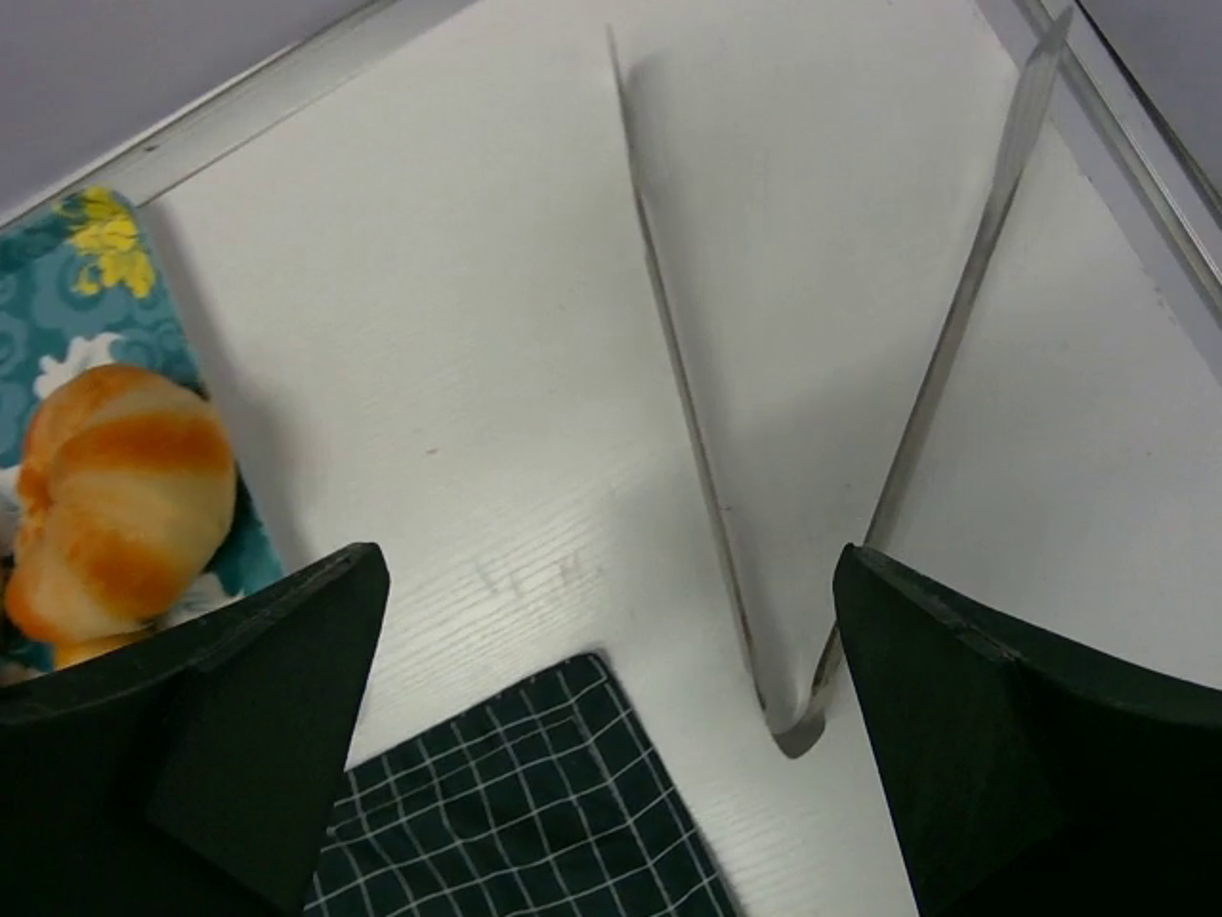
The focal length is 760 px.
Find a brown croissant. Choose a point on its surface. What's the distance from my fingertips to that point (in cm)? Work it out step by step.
Where the fingertips would meet: pixel (604, 561), depth ≈ 14.9 cm
Brown croissant: pixel (128, 476), depth ≈ 26.0 cm
Forward = object depth - fingertip depth = 26.0 - 14.9 = 11.1 cm
Right of the fingertips ≈ -16.6 cm
Down from the fingertips ≈ -1.3 cm
Total distance = √(forward² + right² + down²) = √(11.1² + (-16.6)² + (-1.3)²) = 20.0 cm
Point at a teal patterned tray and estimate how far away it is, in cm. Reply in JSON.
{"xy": [86, 300], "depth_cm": 33.5}
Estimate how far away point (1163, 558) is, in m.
0.266
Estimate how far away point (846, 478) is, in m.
0.284
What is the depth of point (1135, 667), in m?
0.081
